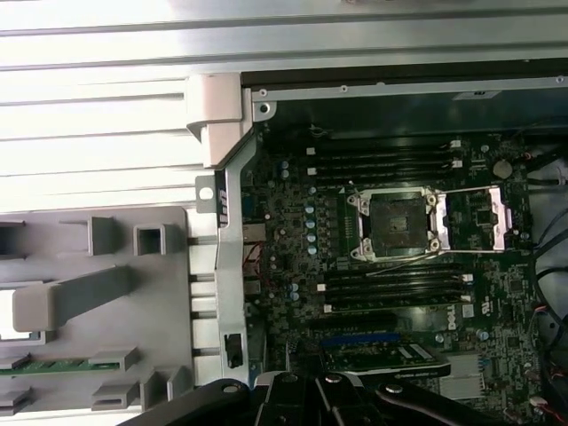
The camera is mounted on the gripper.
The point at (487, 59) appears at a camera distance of 39.2 centimetres.
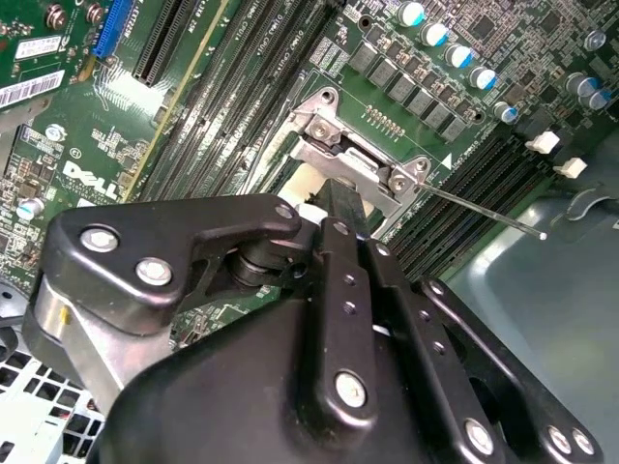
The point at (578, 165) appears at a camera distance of 16.7 centimetres.
